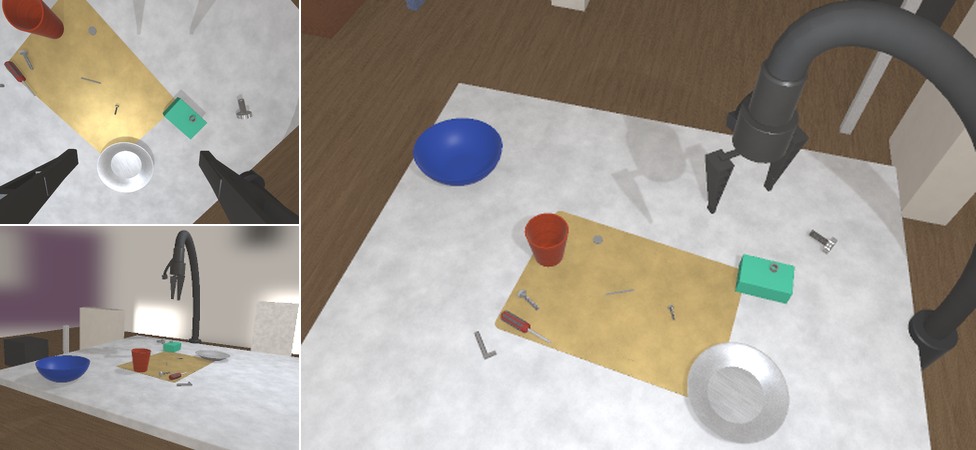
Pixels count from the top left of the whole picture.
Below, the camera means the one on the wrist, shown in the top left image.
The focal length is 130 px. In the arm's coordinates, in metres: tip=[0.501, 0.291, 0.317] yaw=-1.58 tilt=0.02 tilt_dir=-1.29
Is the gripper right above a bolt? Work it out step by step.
Bolt: at (116, 109)
Where the gripper would land: (145, 104)
Error right in the picture ≈ -0.090 m
Error up in the picture ≈ -0.012 m
Picture right, in the arm's axes = (cos(yaw), sin(yaw)) = (cos(-1.58), sin(-1.58)) = (-0.009, -1.000)
Picture up, in the arm's axes = (-sin(yaw), cos(yaw)) = (1.000, -0.009)
Move = error right × picture right + error up × picture up = -0.090 × (-0.009, -1.000) + (-0.012) × (1.000, -0.009) = (-0.011, 0.090) m
Goal = tip + move = (0.501, 0.291) + (-0.011, 0.090) = (0.490, 0.381) m
Length of the move = √((-0.011)² + 0.090²) = 0.091 m
Lined up (within 0.02 m)? 0.091 ≥ 0.02, so no
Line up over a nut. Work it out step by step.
Nut: at (194, 120)
Where the gripper would land: (145, 104)
Error right in the picture ≈ 0.136 m
Error up in the picture ≈ -0.036 m
Picture right, in the arm's axes = (cos(yaw), sin(yaw)) = (cos(-1.58), sin(-1.58)) = (-0.009, -1.000)
Picture up, in the arm's axes = (-sin(yaw), cos(yaw)) = (1.000, -0.009)
Move = error right × picture right + error up × picture up = 0.136 × (-0.009, -1.000) + (-0.036) × (1.000, -0.009) = (-0.037, -0.136) m
Goal = tip + move = (0.501, 0.291) + (-0.037, -0.136) = (0.464, 0.155) m
Length of the move = √((-0.037)² + (-0.136)²) = 0.141 m
Already lined up (within 0.02 m)? 0.141 ≥ 0.02, so no
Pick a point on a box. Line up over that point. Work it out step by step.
Box: at (182, 117)
Where the gripper would land: (145, 104)
Error right in the picture ≈ 0.104 m
Error up in the picture ≈ -0.029 m
Picture right, in the arm's axes = (cos(yaw), sin(yaw)) = (cos(-1.58), sin(-1.58)) = (-0.009, -1.000)
Picture up, in the arm's axes = (-sin(yaw), cos(yaw)) = (1.000, -0.009)
Move = error right × picture right + error up × picture up = 0.104 × (-0.009, -1.000) + (-0.029) × (1.000, -0.009) = (-0.030, -0.104) m
Goal = tip + move = (0.501, 0.291) + (-0.030, -0.104) = (0.471, 0.187) m
Length of the move = √((-0.030)² + (-0.104)²) = 0.108 m
Already lined up (within 0.02 m)? 0.108 ≥ 0.02, so no
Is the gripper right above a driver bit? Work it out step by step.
Driver bit: at (90, 80)
Where the gripper would land: (145, 104)
Error right in the picture ≈ -0.163 m
Error up in the picture ≈ 0.073 m
Picture right, in the arm's axes = (cos(yaw), sin(yaw)) = (cos(-1.58), sin(-1.58)) = (-0.009, -1.000)
Picture up, in the arm's axes = (-sin(yaw), cos(yaw)) = (1.000, -0.009)
Move = error right × picture right + error up × picture up = -0.163 × (-0.009, -1.000) + 0.073 × (1.000, -0.009) = (0.074, 0.162) m
Goal = tip + move = (0.501, 0.291) + (0.074, 0.162) = (0.575, 0.453) m
Length of the move = √(0.074² + 0.162²) = 0.178 m
Lined up (within 0.02 m)? 0.178 ≥ 0.02, so no
